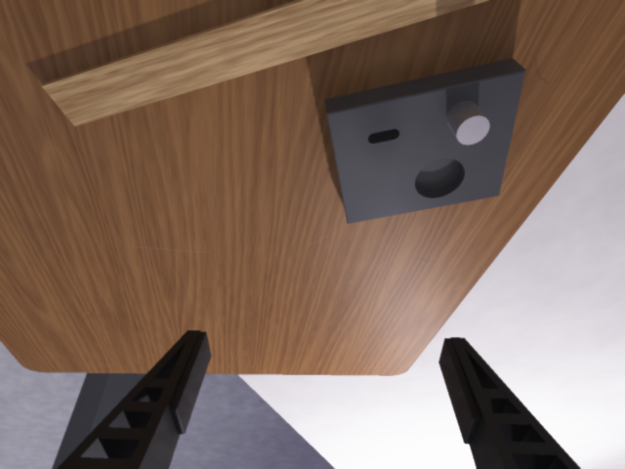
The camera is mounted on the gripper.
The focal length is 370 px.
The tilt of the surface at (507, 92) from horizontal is 0 degrees.
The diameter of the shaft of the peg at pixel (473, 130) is 0.4 in.
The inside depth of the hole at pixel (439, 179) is 0.2 in.
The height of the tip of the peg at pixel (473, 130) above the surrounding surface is 0.4 in.
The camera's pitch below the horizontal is 44 degrees.
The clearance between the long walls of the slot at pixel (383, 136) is 0.2 in.
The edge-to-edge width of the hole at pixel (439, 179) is 0.8 in.
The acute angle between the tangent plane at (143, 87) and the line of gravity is 90 degrees.
